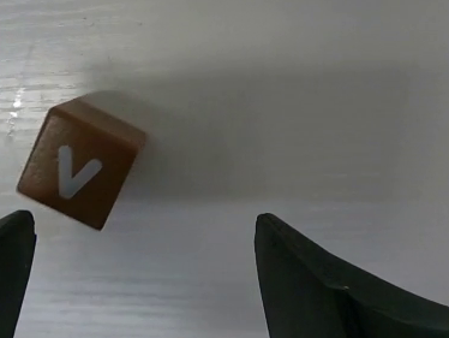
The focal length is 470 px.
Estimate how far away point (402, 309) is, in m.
0.075
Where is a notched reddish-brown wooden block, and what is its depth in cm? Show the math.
Location: (84, 153)
Endpoints: (37, 139), (122, 181)
Apparent size = sqrt((122 - 37)^2 + (181 - 139)^2) = 95 px
Actual size ≈ 2.9 cm
Depth = focal length * actual size / apparent size = 470 * 2.9 / 95 = 14.3 cm
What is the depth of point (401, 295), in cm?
8.4
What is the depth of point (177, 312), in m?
0.185
